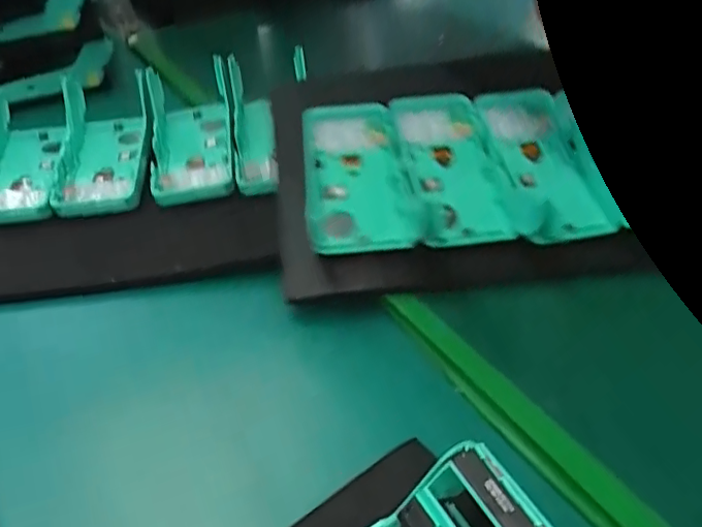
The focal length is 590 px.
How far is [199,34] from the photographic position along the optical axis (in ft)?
2.891

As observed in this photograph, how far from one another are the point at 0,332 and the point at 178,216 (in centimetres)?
17.3

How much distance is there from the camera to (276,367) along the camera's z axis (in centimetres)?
49.0

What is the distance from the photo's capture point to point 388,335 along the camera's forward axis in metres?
0.466

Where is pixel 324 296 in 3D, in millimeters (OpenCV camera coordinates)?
(-20, 25, 447)

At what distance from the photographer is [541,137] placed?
0.514 m

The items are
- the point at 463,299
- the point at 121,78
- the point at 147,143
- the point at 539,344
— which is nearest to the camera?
the point at 463,299

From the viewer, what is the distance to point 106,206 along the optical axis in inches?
20.44

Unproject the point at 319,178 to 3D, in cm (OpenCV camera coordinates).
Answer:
(-2.6, -7.1, 49.1)

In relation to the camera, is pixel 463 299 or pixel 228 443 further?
pixel 228 443

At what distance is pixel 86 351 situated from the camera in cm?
47.7

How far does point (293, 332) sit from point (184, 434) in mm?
135

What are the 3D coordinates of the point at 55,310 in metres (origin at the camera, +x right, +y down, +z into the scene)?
(-0.234, 0.037, 0.467)

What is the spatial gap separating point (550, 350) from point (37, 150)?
53.9 centimetres

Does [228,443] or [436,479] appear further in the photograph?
[228,443]

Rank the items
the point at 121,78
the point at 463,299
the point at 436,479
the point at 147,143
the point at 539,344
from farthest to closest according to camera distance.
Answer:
the point at 121,78
the point at 147,143
the point at 539,344
the point at 463,299
the point at 436,479

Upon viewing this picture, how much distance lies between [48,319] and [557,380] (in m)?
0.426

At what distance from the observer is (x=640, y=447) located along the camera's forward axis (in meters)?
0.533

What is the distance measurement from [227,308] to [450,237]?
0.186m

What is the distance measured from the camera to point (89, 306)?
0.469 metres

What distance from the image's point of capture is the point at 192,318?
1.575 ft

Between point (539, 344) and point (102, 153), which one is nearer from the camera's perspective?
point (539, 344)

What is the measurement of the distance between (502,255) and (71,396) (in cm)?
36.2
